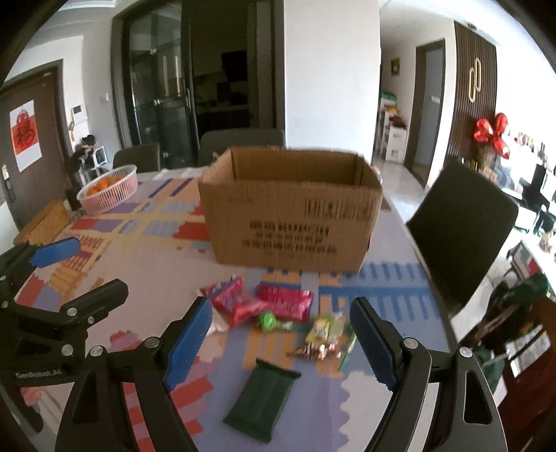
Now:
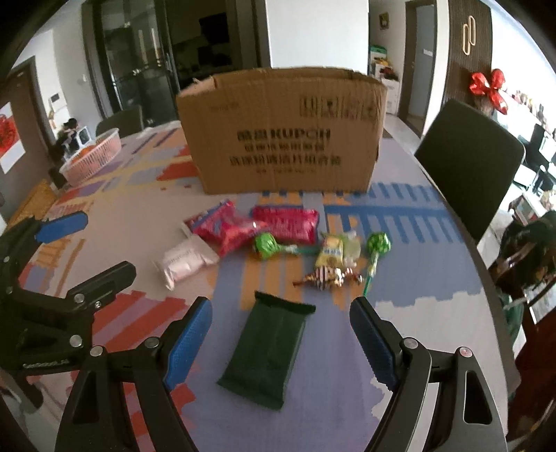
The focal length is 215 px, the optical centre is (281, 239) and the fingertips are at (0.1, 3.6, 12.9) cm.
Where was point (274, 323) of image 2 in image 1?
[269, 381]
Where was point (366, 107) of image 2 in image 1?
[361, 210]
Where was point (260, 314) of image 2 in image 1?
[259, 374]
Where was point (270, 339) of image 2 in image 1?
[265, 394]
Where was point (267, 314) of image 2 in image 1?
[264, 375]
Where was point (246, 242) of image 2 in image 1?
[252, 319]
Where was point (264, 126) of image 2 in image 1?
[273, 220]
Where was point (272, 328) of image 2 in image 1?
[267, 385]
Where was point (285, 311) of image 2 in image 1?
[278, 374]
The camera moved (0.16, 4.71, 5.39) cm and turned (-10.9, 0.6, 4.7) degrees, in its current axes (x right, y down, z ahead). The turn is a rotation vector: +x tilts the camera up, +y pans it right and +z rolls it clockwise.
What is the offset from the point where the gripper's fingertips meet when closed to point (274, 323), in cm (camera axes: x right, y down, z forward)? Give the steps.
In image 1: (269, 381)
Lens distortion: too large to triangulate
Depth by eye ≈ 16.2 cm
Right of the camera ≈ -0.5 cm
Down from the camera ≈ 6.7 cm
Offset = (right, down, depth) − fingertips = (-0.5, 6.7, 16.2) − (0.1, 3.6, 12.9) = (-0.6, 3.1, 3.3) cm
Is that point where the fingertips would close? no
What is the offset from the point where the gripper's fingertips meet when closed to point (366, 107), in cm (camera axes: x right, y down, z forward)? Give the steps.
In image 1: (361, 210)
Lens distortion: too large to triangulate
Depth by eye ≈ 17.6 cm
Right of the camera ≈ 8.6 cm
Down from the camera ≈ -13.4 cm
Offset = (right, down, depth) − fingertips = (8.6, -13.4, 17.6) − (0.1, 3.6, 12.9) = (8.5, -17.0, 4.7) cm
Is that point where the fingertips would close? no
